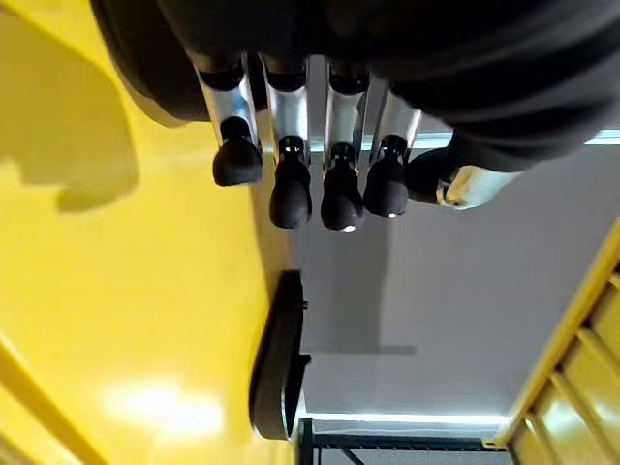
the surface at [112, 142] observed depth	5 inches
distance camera to the surface at [31, 214]	4 inches
the surface at [174, 123] depth (from camera)	7 inches
nearest to cam (the surface at [64, 345]|the surface at [113, 438])	the surface at [64, 345]
the surface at [308, 135] camera range	5 inches
est. distance the surface at [252, 157] to the surface at [64, 345]	4 inches
